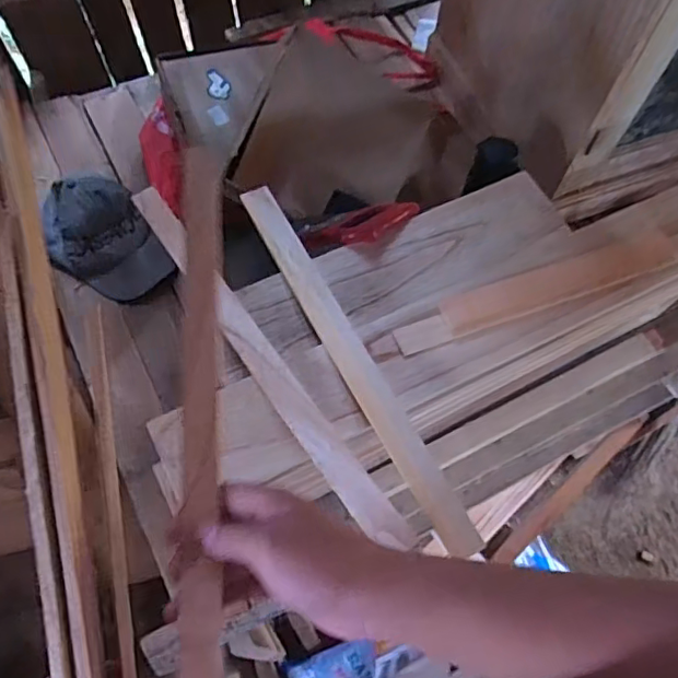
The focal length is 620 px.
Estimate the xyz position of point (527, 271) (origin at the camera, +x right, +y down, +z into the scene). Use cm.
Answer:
(22.8, -8.1, 74.5)

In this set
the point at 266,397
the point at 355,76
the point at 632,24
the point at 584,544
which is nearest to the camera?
the point at 266,397

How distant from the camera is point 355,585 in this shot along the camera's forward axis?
368 mm

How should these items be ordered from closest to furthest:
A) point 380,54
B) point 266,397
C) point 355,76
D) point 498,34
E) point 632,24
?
point 266,397 → point 632,24 → point 355,76 → point 498,34 → point 380,54

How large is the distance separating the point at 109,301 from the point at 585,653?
0.821 metres

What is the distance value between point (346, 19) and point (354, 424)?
999mm

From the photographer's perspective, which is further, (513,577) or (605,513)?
(605,513)

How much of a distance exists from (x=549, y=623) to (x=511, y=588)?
0.027 m

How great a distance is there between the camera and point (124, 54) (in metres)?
1.288

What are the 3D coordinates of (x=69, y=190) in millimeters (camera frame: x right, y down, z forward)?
(-419, -230, 958)

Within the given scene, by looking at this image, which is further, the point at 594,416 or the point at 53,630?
the point at 594,416

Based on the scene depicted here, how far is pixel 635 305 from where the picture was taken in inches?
33.47

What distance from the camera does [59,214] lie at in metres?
0.960

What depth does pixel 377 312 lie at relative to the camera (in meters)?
0.731

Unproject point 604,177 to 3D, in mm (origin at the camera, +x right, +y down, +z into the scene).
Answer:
(443, -270, 1030)

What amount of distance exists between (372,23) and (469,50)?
0.955 feet

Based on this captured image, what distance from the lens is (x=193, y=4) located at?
4.186 feet

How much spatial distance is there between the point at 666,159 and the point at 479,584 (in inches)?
37.40

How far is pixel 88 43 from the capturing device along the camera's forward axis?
1.242 meters

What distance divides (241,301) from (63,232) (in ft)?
1.372

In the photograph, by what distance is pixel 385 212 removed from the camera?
2.643 ft

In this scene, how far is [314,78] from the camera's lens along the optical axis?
0.871 meters

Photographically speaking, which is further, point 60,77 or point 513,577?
point 60,77
